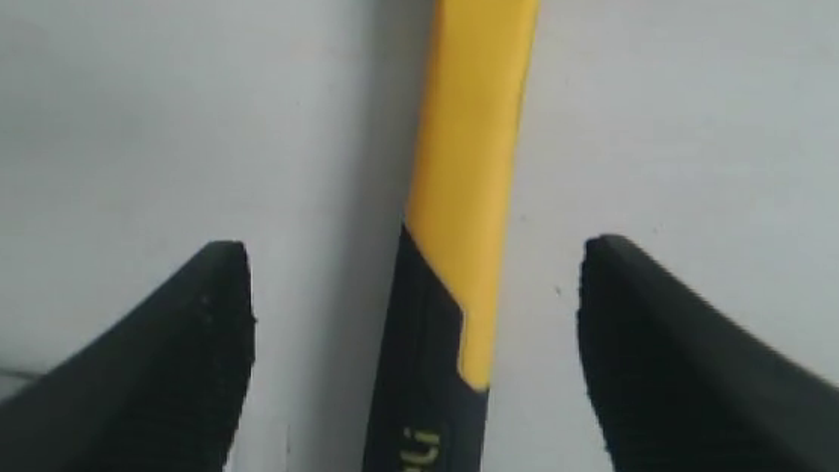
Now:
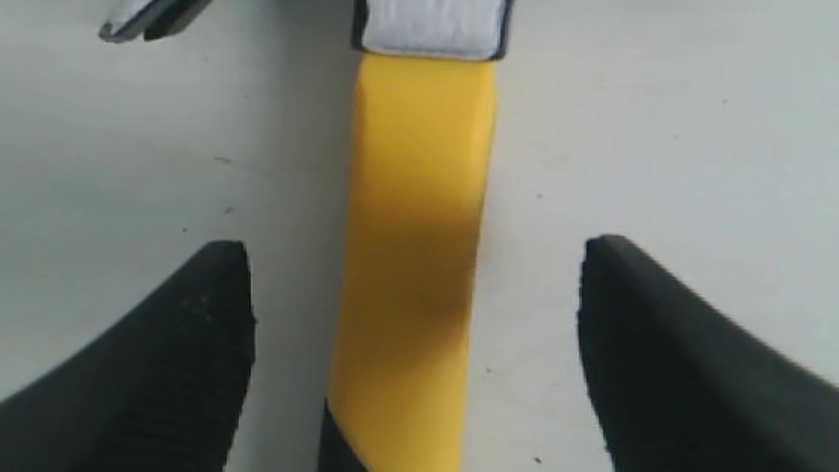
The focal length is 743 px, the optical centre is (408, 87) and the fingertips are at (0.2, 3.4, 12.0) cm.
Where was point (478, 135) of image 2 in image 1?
[525, 22]
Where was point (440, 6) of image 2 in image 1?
out of view
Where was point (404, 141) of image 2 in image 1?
[472, 17]
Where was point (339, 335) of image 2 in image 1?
[415, 163]
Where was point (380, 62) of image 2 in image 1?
out of view
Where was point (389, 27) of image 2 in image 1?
out of view
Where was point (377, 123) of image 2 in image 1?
[452, 7]
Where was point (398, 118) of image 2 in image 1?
[467, 5]
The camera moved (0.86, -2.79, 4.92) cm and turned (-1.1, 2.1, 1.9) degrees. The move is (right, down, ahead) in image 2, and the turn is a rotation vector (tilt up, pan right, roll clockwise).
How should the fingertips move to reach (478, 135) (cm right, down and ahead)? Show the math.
Same point in image 1: (525, 22)
Lens distortion: small
With the camera's turn undone = (525, 22) rotated by (1.1, -2.1, -1.9) degrees = (495, 5)
Parallax in y = 5 - 135 = -130 px
Pixels from centre = 5 - 87 = -82 px
Depth = (focal length × move down - pixels from centre × move ahead) / parallax = (743 × (-2.79) - (-82) × 4.92) / (-130) = (-2072.97 - (-403.44)) / (-130) = -1669.53 / (-130) = 12.8 cm
Right of the camera = (x - centre x) × depth / focal length = (478 - 408) × 12.8 / 743 = 1.2 cm
Down from the camera = (y - centre y) × depth / focal length = (135 - 87) × 12.8 / 743 = 0.8 cm
From the fingertips = (right, down, depth) - fingertips = (1.2, 0.8, 12.8) - (0.2, 3.4, 12.0) = (1.0, -2.6, 0.8) cm
Would the fingertips close on that exact spot? no
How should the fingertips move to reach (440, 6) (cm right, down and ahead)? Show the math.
Same point in image 1: out of view, so can't triangulate
Estimated depth ≈ 11.6 cm
Right of the camera = (x - centre x) × depth / focal length = (440 - 408) × 11.6 / 743 = 0.5 cm
Down from the camera = (y - centre y) × depth / focal length = (6 - 87) × 11.6 / 743 = -1.3 cm
From the fingertips = (right, down, depth) - fingertips = (0.5, -1.3, 11.6) - (0.2, 3.4, 12.0) = (0.3, -4.7, -0.4) cm
Would the fingertips close on that exact spot? no
